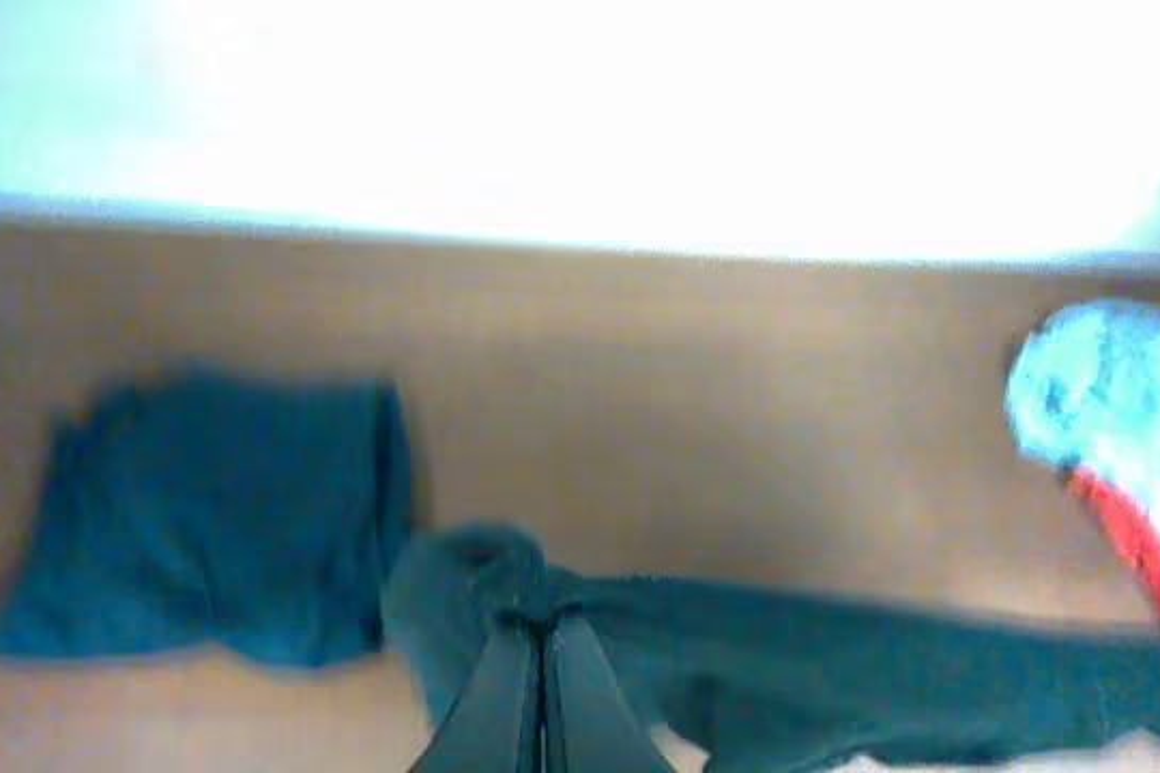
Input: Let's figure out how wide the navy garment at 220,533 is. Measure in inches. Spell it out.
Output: eleven inches
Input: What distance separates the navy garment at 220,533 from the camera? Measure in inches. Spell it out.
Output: twenty-one inches
